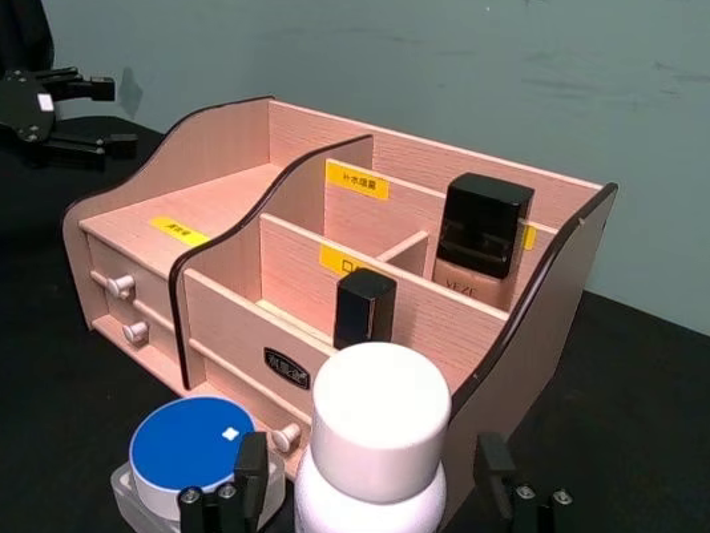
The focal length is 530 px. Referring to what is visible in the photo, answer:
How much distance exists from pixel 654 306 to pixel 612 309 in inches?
1.60

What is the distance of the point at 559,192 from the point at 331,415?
236 millimetres

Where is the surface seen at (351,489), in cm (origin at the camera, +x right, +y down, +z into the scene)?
(-0.1, 5.6, 12.9)

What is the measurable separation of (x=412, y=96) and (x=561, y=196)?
0.25 m

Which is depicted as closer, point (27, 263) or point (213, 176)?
point (213, 176)

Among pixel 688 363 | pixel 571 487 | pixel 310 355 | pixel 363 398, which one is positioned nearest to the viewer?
pixel 363 398

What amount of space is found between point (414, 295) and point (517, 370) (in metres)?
0.06

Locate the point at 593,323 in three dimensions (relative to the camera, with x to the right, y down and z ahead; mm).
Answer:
(189, 46, 415)

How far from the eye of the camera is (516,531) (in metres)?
0.12

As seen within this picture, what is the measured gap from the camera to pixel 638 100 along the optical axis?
1.313 feet

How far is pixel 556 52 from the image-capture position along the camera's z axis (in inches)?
16.66

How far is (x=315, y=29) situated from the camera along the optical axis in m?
0.56

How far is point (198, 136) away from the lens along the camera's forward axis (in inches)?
15.30

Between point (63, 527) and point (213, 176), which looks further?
point (213, 176)

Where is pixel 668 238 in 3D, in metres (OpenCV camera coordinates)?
(0.251, -0.022, 0.421)

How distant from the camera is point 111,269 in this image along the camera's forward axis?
33.6 centimetres

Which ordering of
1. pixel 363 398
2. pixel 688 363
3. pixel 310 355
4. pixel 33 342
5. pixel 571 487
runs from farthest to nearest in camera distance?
pixel 688 363 → pixel 33 342 → pixel 571 487 → pixel 310 355 → pixel 363 398

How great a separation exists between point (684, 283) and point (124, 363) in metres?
0.43

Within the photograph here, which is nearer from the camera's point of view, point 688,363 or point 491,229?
point 491,229

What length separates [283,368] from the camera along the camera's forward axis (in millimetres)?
250

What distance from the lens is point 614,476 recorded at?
0.937 feet

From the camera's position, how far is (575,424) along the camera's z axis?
31.7 cm

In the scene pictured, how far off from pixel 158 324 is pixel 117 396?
0.05 meters
